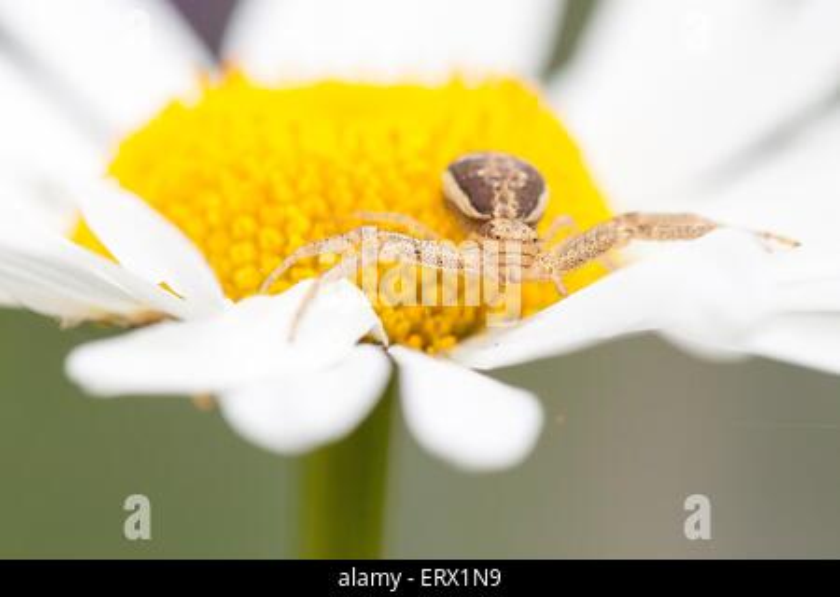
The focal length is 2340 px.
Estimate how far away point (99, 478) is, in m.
0.085
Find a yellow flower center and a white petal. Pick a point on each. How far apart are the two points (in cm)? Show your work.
Yellow flower center: at (342, 172), depth: about 7.9 cm
White petal: at (646, 303), depth: about 6.3 cm
Difference in the image plane: about 1.0 cm
Depth difference = 7.9 - 6.3 = 1.6 cm
Total distance = sqrt(difference in the image plane^2 + depth difference^2) = sqrt(1.0^2 + 1.6^2) = 1.9 cm
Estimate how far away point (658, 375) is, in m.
0.087
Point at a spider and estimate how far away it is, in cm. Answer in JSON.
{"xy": [499, 230], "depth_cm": 7.8}
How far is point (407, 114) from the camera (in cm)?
8.4
